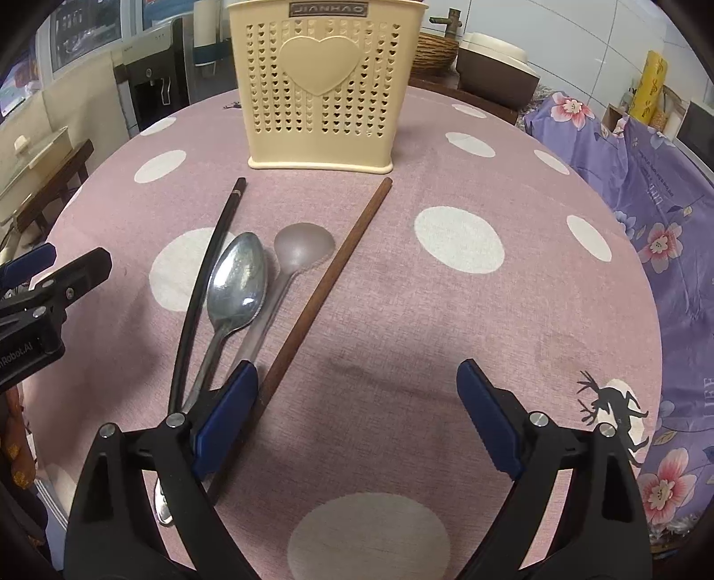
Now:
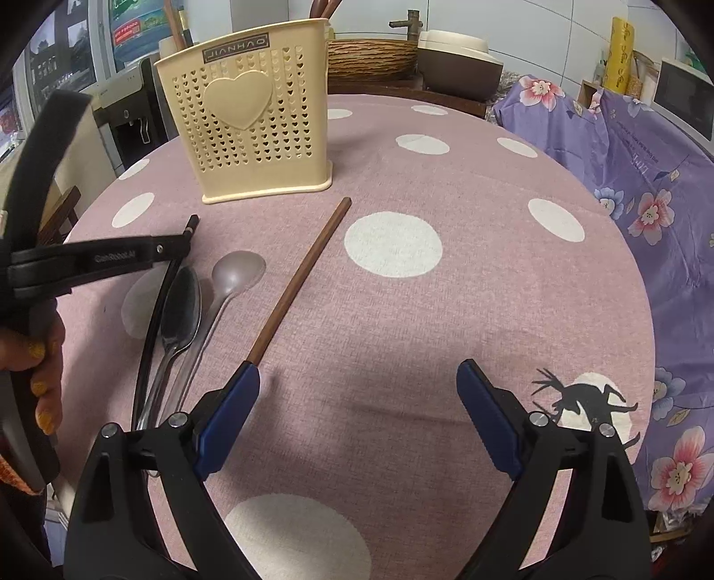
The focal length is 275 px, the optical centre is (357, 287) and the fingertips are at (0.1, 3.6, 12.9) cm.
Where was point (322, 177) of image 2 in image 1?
[386, 160]
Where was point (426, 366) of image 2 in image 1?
[500, 361]
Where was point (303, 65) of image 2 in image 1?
[397, 44]
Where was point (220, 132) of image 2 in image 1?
[289, 93]
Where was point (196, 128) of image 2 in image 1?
[262, 84]
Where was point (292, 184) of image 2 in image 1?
[353, 162]
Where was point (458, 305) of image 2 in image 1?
[521, 306]
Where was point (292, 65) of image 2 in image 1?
[385, 42]
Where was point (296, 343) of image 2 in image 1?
[378, 329]
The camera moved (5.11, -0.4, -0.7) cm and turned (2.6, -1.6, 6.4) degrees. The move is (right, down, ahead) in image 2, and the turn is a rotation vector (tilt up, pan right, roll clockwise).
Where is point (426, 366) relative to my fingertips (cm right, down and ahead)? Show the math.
Same point in image 1: (500, 361)
Lens distortion: too large to triangulate
Depth by eye ≈ 13.7 cm
Right of the camera ≈ 3.6 cm
Down from the camera ≈ 4.1 cm
From the fingertips = (right, down, depth) - fingertips = (3.6, 4.1, 13.7) - (0.1, 3.6, 12.9) = (3.5, 0.5, 0.8) cm
Between the fingers? maybe
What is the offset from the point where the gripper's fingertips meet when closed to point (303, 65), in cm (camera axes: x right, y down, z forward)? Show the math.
Same point in image 1: (397, 44)
Lens distortion: too large to triangulate
Depth by eye ≈ 14.6 cm
Right of the camera ≈ -3.9 cm
Down from the camera ≈ -15.9 cm
From the fingertips = (right, down, depth) - fingertips = (-3.9, -15.9, 14.6) - (0.1, 3.6, 12.9) = (-4.0, -19.5, 1.7) cm
Between the fingers? no
